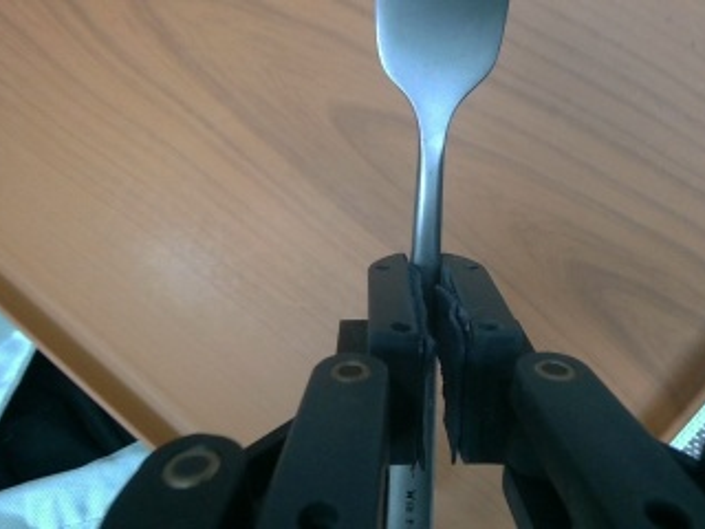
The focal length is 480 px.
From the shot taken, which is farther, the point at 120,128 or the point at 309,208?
the point at 120,128

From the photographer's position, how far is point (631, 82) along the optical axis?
14.6 cm

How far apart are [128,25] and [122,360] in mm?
140

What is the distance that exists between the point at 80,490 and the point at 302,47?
22.5cm

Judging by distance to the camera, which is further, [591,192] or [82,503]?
[82,503]

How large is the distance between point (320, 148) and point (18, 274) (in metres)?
0.154

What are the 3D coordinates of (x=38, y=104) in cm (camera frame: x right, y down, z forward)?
(-13.7, -7.0, 21.7)

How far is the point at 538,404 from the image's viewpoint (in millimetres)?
62

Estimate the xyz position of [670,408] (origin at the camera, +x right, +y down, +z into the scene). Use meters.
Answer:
(0.102, 0.046, 0.146)

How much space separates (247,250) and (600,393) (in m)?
0.149

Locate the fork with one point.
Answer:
[432,166]

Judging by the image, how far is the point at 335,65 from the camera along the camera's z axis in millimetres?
175

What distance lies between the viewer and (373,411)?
2.43 inches

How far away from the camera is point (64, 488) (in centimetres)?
23.5

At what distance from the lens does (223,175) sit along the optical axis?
7.54 inches

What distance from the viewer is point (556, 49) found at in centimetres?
15.2

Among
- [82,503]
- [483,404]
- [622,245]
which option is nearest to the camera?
[483,404]

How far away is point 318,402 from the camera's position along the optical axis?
0.211 ft
